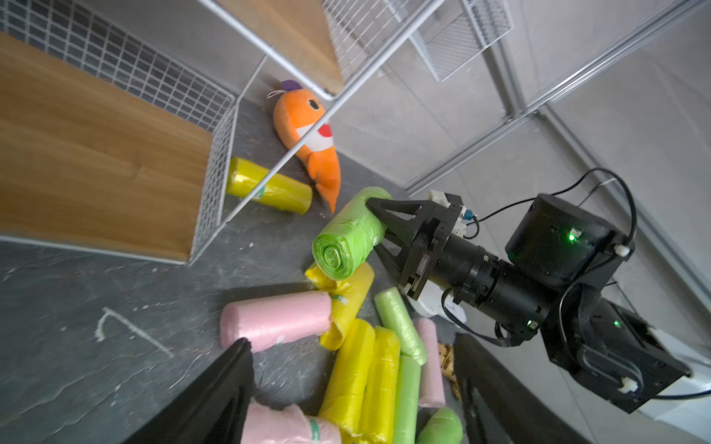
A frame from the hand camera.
If the true camera distance of the green roll at [354, 232] were mistakenly recorded as the distance of the yellow roll at [285, 193], would the recorded value for the yellow roll at [285, 193] be too high or too low? Format: JSON
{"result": "too low"}
Using the usual image convention with the origin at the top-left corner, which has a greater row index: the pink roll at [275, 319] or the yellow roll at [285, 193]? Format: JSON
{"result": "the pink roll"}
